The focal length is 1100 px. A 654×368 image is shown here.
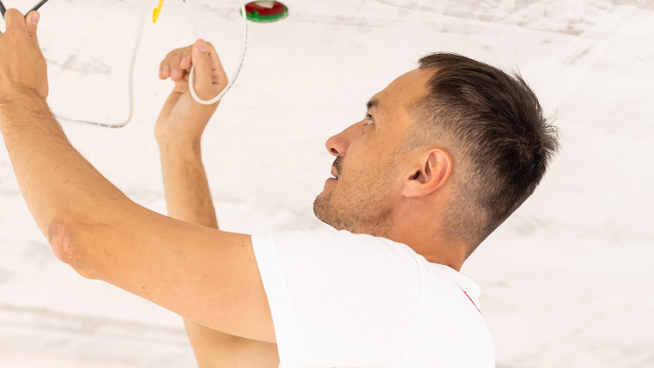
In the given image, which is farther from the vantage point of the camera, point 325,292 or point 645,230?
point 645,230

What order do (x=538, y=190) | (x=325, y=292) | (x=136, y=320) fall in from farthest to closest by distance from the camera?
1. (x=136, y=320)
2. (x=538, y=190)
3. (x=325, y=292)

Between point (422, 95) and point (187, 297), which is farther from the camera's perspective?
point (422, 95)

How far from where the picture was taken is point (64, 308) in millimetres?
2625

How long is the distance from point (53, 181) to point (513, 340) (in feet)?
6.15

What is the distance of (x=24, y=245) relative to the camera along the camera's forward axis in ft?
7.67

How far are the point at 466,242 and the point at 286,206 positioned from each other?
0.87m

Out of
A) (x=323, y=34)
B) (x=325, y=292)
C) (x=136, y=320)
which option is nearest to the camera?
(x=325, y=292)

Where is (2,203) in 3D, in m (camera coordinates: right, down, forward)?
(-0.64, 0.04, 2.19)

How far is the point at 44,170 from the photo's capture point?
3.85 feet

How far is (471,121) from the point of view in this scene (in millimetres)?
1393

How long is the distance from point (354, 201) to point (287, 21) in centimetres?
41

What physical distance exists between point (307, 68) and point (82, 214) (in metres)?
0.75

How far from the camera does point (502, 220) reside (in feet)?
4.77

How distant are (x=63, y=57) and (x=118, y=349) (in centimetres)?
124

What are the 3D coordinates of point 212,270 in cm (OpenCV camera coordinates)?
(-11, 9, 110)

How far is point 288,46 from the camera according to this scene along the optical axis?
68.9 inches

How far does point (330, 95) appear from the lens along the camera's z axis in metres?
1.88

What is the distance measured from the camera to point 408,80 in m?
1.46

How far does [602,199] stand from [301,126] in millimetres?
626

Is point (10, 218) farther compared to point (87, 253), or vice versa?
point (10, 218)

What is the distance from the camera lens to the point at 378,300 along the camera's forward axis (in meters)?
1.12

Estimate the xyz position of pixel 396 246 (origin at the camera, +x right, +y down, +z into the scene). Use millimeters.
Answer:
(75, 68, 1191)
